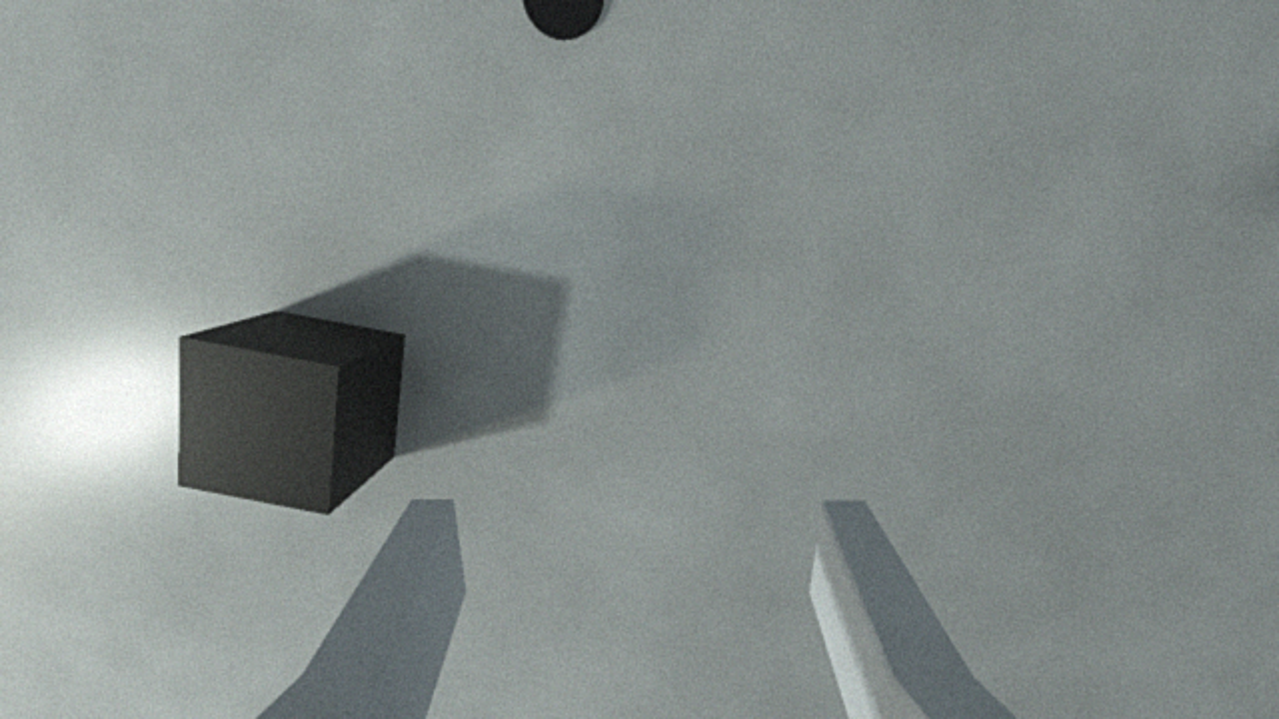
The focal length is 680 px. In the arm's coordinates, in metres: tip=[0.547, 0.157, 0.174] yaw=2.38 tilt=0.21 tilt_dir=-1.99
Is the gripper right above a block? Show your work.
Block: at (286, 408)
Spot straight below the gripper: (665, 359)
Error right in the picture ≈ -0.091 m
Error up in the picture ≈ -0.005 m
Picture right, in the arm's axes = (cos(yaw), sin(yaw)) = (cos(2.38), sin(2.38)) = (-0.724, 0.690)
Picture up, in the arm's axes = (-sin(yaw), cos(yaw)) = (-0.690, -0.724)
Move = error right × picture right + error up × picture up = -0.091 × (-0.724, 0.690) + (-0.005) × (-0.690, -0.724) = (0.069, -0.059) m
New position = tip + move = (0.547, 0.157) + (0.069, -0.059) = (0.616, 0.098) m
Length of the move = √(0.069² + (-0.059)²) = 0.091 m
Lined up (within 0.02 m)? 0.091 ≥ 0.02, so no
